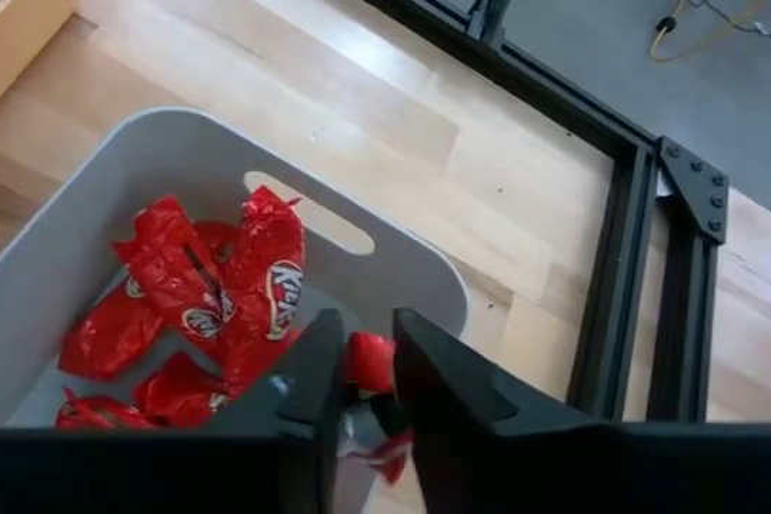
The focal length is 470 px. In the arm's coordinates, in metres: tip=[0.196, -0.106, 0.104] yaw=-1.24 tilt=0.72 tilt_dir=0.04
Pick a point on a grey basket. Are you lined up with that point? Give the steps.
Grey basket: pixel (52, 257)
Where the gripper would land if lowered vertically: (292, 372)
Error right in the picture ~ -0.091 m
Error up in the picture ~ 0.030 m
Picture right, in the arm's axes = (cos(yaw), sin(yaw)) = (cos(-1.24), sin(-1.24)) = (0.325, -0.946)
Picture up, in the arm's axes = (-sin(yaw), cos(yaw)) = (0.946, 0.325)
Move = error right * picture right + error up * picture up = -0.091 * (0.325, -0.946) + 0.030 * (0.946, 0.325) = (-0.001, 0.096) m
Goal = tip + move = (0.196, -0.106) + (-0.001, 0.096) = (0.195, -0.010) m
Length of the move = sqrt((-0.001)**2 + 0.096**2) = 0.096 m
Lined up (within 0.02 m)? 0.096 >= 0.02, so no
